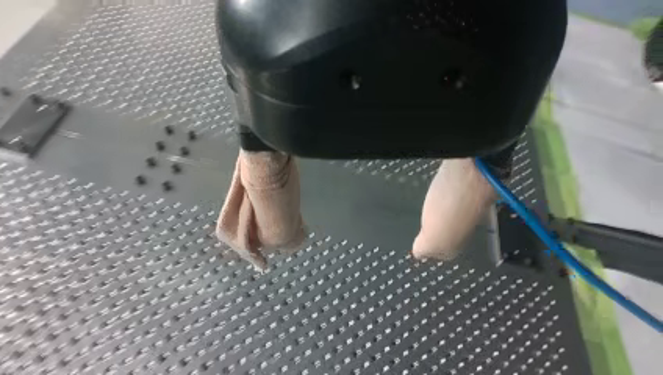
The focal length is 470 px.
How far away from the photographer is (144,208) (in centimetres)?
54.7

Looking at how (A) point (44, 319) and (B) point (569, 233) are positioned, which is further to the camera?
(B) point (569, 233)

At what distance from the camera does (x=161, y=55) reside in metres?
0.726

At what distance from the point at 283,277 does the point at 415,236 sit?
0.582 ft

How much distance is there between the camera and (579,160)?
2.501ft

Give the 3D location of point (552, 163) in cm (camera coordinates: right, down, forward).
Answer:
(33.7, -6.1, 74.5)

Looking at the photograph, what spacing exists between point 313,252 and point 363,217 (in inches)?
3.39

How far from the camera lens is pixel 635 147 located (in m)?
0.820

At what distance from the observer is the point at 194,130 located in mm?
639

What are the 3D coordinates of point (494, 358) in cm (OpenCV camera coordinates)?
(16.9, 16.8, 51.1)

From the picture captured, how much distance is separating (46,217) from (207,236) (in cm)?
16.9

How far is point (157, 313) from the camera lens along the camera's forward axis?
470mm

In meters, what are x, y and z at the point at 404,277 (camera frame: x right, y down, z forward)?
(0.079, 0.088, 0.556)

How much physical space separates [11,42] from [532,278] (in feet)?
2.583

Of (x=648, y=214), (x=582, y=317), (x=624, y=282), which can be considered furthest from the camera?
(x=648, y=214)

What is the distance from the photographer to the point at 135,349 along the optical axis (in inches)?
17.45

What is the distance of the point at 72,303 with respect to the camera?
1.507ft

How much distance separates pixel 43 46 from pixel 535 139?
0.762 meters

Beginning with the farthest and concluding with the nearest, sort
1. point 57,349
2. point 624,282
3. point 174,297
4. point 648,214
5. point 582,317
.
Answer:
1. point 648,214
2. point 624,282
3. point 582,317
4. point 174,297
5. point 57,349

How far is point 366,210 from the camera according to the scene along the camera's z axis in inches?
23.99

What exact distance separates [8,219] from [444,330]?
0.481 metres

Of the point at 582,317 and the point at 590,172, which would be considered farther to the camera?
the point at 590,172

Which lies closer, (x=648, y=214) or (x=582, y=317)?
(x=582, y=317)
